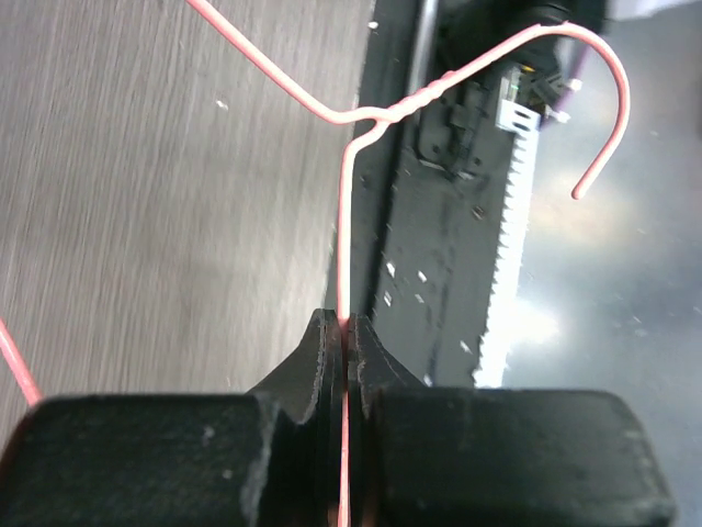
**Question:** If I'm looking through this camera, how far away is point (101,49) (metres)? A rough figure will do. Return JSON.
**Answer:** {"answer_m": 0.27}

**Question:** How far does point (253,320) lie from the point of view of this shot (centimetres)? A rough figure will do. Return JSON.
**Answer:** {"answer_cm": 31}

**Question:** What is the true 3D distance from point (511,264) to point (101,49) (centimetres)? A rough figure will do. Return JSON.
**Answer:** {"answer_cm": 35}

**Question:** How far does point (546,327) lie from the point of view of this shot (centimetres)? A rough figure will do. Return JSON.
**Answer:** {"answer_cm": 40}

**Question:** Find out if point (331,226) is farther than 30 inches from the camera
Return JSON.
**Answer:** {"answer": false}

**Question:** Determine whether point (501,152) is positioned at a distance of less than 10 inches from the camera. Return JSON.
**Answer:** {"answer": false}

